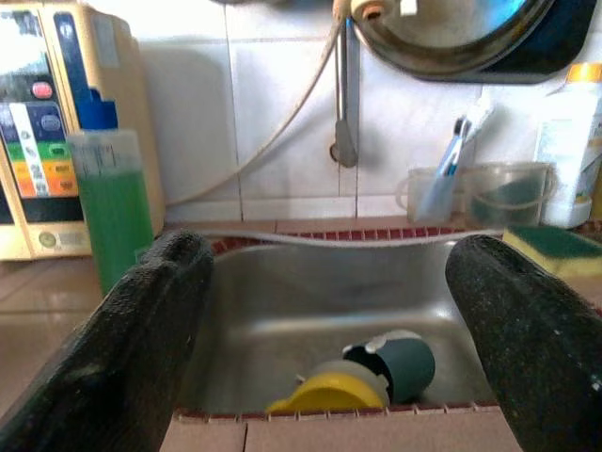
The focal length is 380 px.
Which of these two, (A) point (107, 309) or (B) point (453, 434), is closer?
(A) point (107, 309)

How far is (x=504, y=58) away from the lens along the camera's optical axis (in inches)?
20.44

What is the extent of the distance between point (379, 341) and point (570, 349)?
0.393 m

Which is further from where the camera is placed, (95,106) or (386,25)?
(386,25)

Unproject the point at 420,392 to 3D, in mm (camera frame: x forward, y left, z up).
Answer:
(435, -136, -195)

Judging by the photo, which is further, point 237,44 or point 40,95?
point 237,44

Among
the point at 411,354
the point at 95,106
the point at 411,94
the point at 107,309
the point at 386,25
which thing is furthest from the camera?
the point at 411,94

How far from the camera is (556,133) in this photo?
1.719 ft

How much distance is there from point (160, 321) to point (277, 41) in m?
0.538

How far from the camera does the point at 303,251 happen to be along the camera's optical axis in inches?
21.07

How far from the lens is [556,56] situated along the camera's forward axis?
1.709 feet

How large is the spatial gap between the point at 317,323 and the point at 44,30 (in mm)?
471

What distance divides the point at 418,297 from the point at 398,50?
0.351 meters

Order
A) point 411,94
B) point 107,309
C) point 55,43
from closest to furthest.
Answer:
point 107,309
point 55,43
point 411,94

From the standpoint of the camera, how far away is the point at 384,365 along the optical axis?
39.9cm

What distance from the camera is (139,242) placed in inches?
14.15

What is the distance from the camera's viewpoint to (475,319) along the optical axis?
8.9 centimetres

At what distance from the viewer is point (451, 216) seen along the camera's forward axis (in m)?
0.567

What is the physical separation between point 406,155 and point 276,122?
210mm

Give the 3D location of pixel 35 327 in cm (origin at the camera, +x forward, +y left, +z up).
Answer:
(34.1, 24.4, -9.4)

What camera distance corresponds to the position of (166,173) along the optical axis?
576 mm

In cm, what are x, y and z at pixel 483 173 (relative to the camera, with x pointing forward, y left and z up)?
(50.8, -24.2, 6.7)

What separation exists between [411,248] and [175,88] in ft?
1.341
